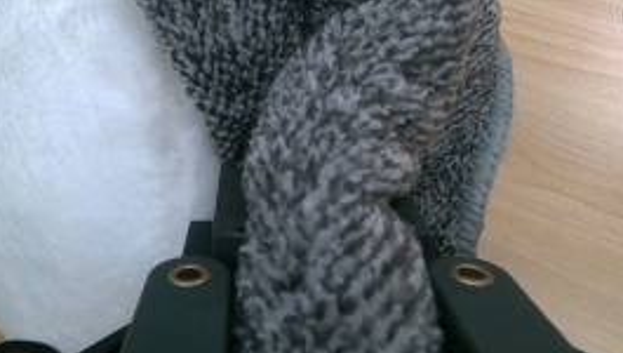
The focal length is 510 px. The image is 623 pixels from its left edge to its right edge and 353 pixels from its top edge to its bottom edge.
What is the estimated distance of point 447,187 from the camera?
0.134 m

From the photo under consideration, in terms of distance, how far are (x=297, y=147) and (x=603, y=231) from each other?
6.24 inches

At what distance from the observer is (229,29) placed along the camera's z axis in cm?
9.1

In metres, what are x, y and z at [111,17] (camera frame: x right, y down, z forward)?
(-0.039, -0.031, 0.095)

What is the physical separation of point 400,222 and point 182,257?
0.034 m

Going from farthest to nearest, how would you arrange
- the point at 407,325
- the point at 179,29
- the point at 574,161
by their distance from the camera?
the point at 574,161, the point at 179,29, the point at 407,325

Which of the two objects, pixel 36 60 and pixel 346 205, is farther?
pixel 36 60

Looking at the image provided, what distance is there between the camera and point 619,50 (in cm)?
23.8

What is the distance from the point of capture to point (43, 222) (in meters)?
0.097

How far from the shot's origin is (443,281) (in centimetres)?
7.6

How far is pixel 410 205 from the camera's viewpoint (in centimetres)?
9.0

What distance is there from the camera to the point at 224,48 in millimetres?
93

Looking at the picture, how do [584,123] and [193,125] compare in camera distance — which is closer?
[193,125]

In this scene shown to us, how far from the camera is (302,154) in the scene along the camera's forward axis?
0.259ft

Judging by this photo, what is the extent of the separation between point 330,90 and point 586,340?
0.468 ft

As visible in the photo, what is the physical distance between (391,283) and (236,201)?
0.103 feet

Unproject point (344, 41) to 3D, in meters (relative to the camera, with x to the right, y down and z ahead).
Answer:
(0.005, -0.023, 0.086)

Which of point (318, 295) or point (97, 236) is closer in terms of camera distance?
point (318, 295)

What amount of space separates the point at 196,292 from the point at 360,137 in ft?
0.111

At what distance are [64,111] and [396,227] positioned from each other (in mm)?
82

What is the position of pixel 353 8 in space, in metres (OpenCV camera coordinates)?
(0.007, -0.029, 0.089)

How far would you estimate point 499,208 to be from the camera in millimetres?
203

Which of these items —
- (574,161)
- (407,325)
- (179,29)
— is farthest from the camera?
(574,161)
